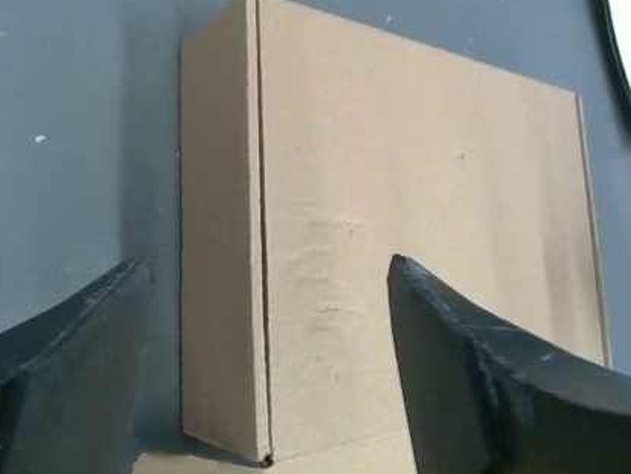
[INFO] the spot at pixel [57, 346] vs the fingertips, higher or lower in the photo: lower
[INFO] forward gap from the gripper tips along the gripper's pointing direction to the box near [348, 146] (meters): 0.100
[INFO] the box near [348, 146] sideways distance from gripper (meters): right: 0.035
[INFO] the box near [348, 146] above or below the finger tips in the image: above
